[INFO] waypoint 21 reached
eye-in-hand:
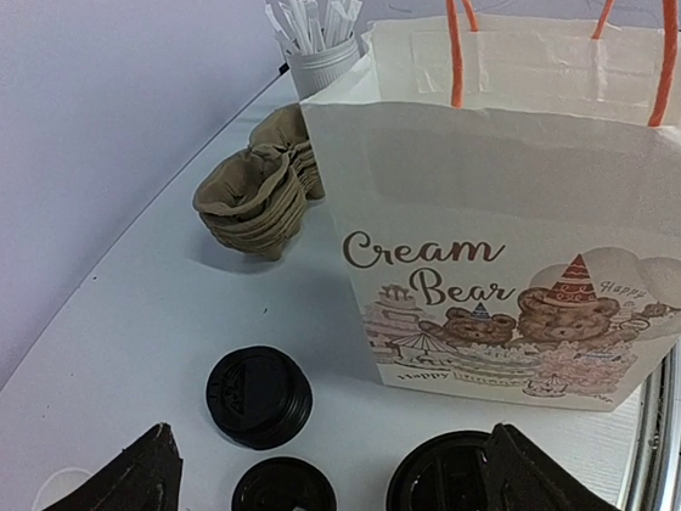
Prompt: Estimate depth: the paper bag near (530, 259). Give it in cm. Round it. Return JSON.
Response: {"estimate_cm": 18}

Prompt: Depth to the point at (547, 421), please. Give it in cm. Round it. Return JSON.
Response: {"estimate_cm": 30}

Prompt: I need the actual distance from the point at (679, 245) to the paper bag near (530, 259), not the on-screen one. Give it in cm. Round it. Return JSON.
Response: {"estimate_cm": 7}

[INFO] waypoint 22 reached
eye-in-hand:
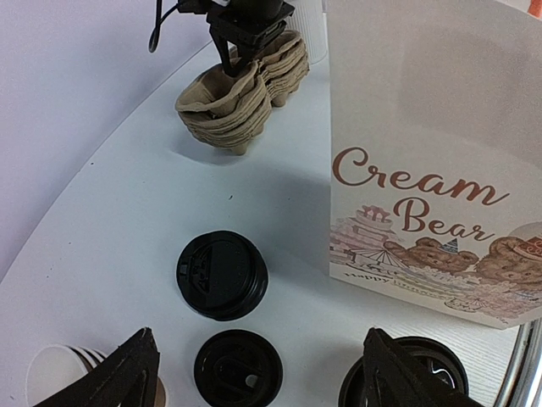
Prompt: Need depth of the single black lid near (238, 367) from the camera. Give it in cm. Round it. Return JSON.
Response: {"estimate_cm": 24}

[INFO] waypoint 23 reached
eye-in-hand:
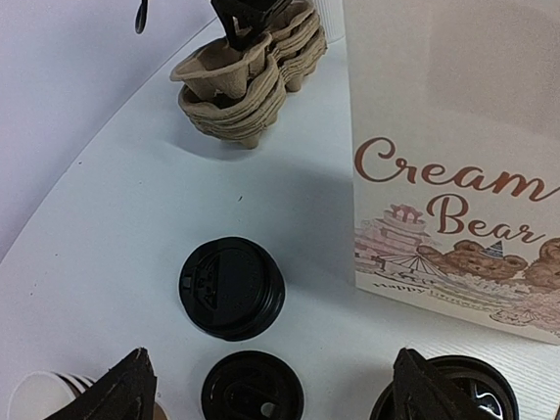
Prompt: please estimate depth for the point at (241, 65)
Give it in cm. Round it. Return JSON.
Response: {"estimate_cm": 30}

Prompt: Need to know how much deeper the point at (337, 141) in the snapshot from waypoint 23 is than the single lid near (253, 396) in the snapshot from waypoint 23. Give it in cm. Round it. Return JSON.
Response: {"estimate_cm": 13}

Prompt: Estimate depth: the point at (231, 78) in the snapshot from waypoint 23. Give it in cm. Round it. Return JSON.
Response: {"estimate_cm": 30}

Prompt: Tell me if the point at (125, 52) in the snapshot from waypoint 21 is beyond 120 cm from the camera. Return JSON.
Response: {"estimate": false}

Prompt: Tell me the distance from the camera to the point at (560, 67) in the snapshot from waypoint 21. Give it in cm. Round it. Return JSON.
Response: {"estimate_cm": 20}

